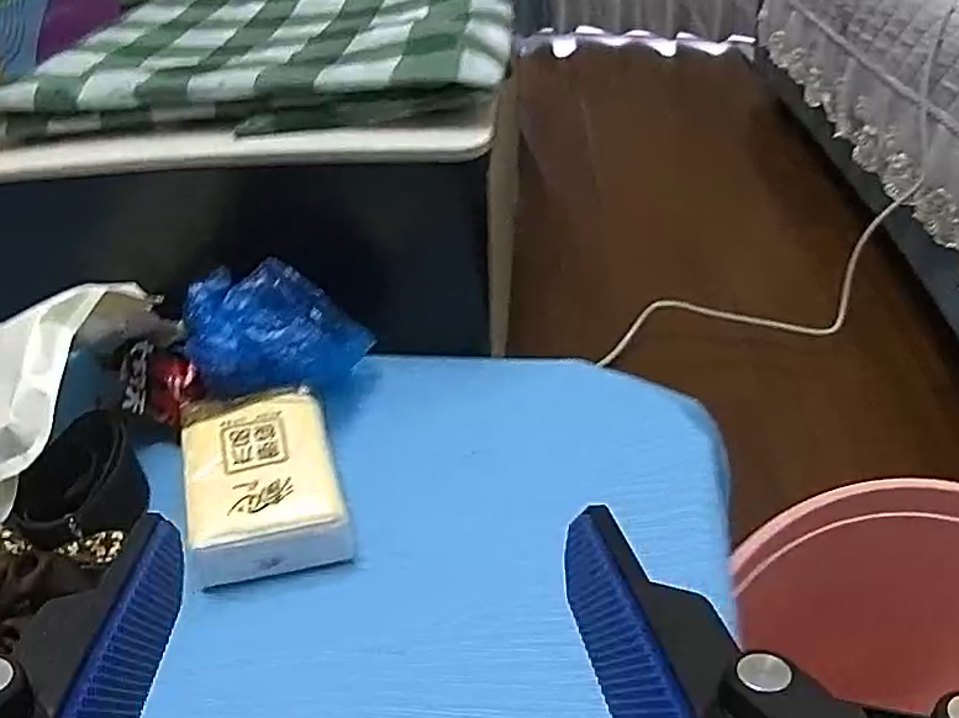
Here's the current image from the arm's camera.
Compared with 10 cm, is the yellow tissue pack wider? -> No.
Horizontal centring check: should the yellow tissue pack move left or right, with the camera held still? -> Right.
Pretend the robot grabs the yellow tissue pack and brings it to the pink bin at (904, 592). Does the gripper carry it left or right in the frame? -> Right.
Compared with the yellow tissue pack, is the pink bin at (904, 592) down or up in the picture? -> Down.
